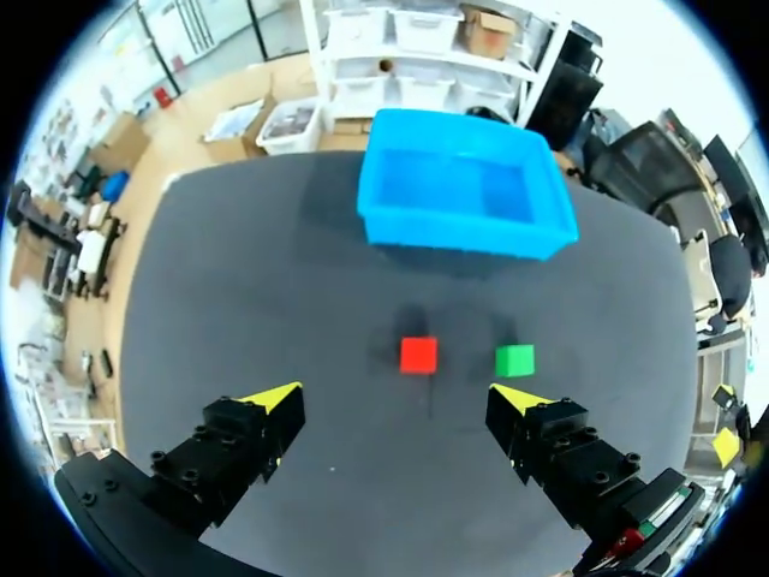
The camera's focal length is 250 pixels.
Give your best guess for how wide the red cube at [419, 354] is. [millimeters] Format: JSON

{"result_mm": 33}

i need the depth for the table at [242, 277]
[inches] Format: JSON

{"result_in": 10.4}

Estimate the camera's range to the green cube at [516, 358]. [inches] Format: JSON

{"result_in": 8.6}

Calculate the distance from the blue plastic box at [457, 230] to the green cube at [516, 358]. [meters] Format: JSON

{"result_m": 0.137}

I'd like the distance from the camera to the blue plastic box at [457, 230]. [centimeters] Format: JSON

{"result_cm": 23.4}

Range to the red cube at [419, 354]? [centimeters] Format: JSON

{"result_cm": 21.8}

